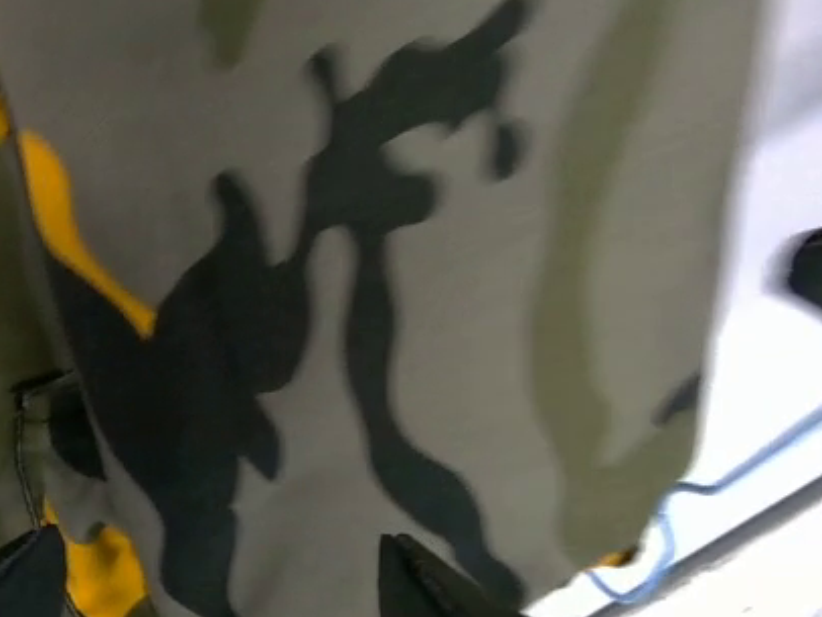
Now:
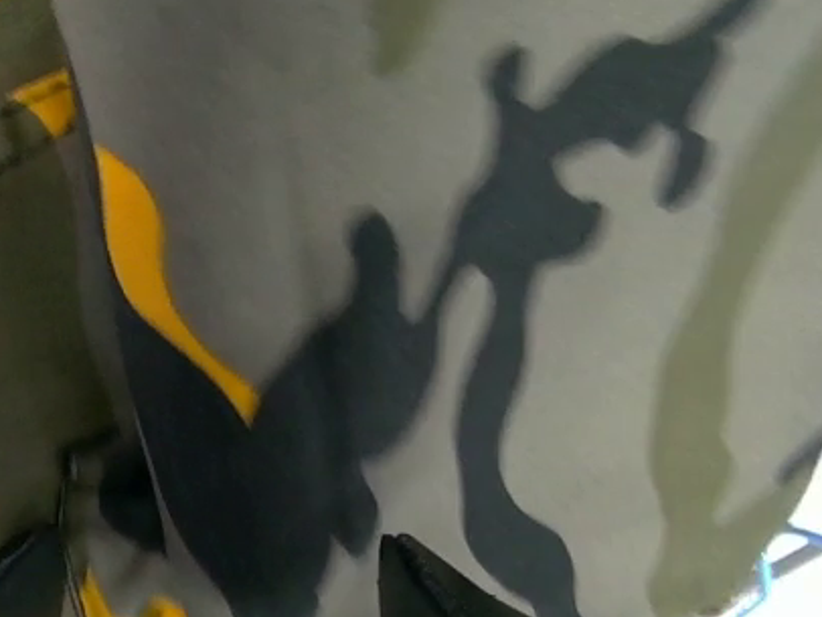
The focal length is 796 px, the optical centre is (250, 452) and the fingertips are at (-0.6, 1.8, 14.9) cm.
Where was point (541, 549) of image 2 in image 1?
[446, 488]
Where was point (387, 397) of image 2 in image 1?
[267, 328]
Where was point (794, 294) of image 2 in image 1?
[635, 254]
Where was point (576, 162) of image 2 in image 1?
[403, 145]
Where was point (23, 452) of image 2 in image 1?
out of view
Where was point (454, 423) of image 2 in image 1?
[343, 369]
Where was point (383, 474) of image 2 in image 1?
[285, 409]
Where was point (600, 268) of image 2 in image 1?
[446, 231]
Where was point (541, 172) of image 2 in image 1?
[373, 154]
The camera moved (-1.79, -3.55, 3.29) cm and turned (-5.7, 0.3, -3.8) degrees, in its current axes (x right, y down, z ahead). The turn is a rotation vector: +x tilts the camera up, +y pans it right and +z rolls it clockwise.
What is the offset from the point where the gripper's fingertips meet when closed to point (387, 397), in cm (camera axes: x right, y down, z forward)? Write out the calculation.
In image 1: (267, 328)
Lens distortion: small
With the camera's turn undone = (267, 328) rotated by (5.7, -0.3, 3.8) degrees = (274, 247)
Disparity in y = 247 − 397 = -150 px
Pixels from centre = 247 − 452 = -205 px
Depth = (focal length × move down − pixels from centre × move ahead) ÷ disparity = (796 × (-3.55) − (-205) × 3.29) ÷ (-150) = (-2825.8 − (-674.45)) ÷ (-150) = -2151.35 ÷ (-150) = 14.3 cm
Right of the camera = (x − centre x) × depth ÷ focal length = (387 − 250) × 14.3 ÷ 796 = 2.5 cm
Down from the camera = (y − centre y) × depth ÷ focal length = (397 − 452) × 14.3 ÷ 796 = -1.0 cm
Offset = (right, down, depth) − fingertips = (2.5, -1.0, 14.3) − (-0.6, 1.8, 14.9) = (3.1, -2.8, -0.6) cm
Would the fingertips close on that exact spot? no
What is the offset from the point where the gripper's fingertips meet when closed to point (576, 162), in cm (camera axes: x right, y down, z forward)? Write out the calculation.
In image 1: (403, 145)
Lens distortion: small
With the camera's turn undone = (403, 145) rotated by (5.7, -0.3, 3.8) degrees = (429, 62)
Disparity in x = 429 − 576 = -147 px
Pixels from centre = 429 − 250 = 179 px
Depth = (focal length × move right − pixels from centre × move ahead) ÷ disparity = (796 × (-1.79) − 179 × 3.29) ÷ (-147) = (-1424.84 − 588.91) ÷ (-147) = -2013.75 ÷ (-147) = 13.7 cm
Right of the camera = (x − centre x) × depth ÷ focal length = (576 − 250) × 13.7 ÷ 796 = 5.6 cm
Down from the camera = (y − centre y) × depth ÷ focal length = (162 − 452) × 13.7 ÷ 796 = -5.0 cm
Offset = (right, down, depth) − fingertips = (5.6, -5.0, 13.7) − (-0.6, 1.8, 14.9) = (6.2, -6.8, -1.2) cm
Would the fingertips close on that exact spot? no
